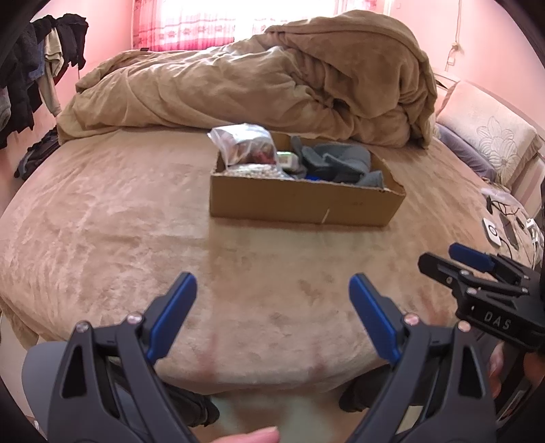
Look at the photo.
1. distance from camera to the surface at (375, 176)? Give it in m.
Approx. 0.235 metres.
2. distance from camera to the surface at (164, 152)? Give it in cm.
Approx. 36.5 centimetres.
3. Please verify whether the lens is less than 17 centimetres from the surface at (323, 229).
No.
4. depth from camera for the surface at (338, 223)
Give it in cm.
Approx. 27.5 centimetres.
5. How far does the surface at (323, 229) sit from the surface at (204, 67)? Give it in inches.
Approx. 18.2 inches.
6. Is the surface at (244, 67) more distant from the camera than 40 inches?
No.
